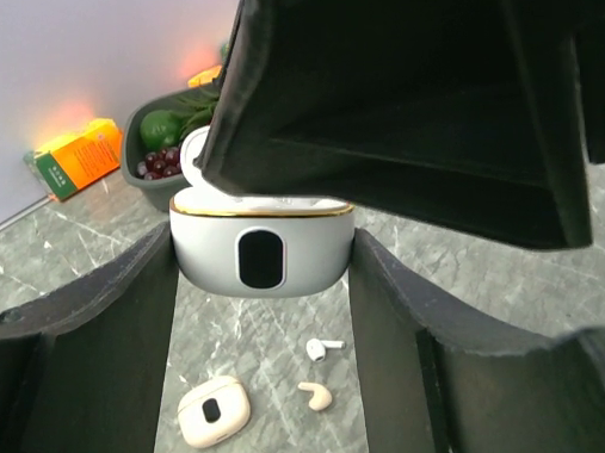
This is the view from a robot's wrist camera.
* **far object the beige earbud located at x=319, y=403 vs the charging case located at x=255, y=246:** The beige earbud.
* **grip width for the beige case located at x=213, y=410:** 54 mm.
* **line length the white earbud located at x=316, y=347 to the charging case located at x=255, y=246:** 290 mm.
* **the beige earbud located at x=319, y=403 distance from the beige case located at x=213, y=410:** 80 mm.
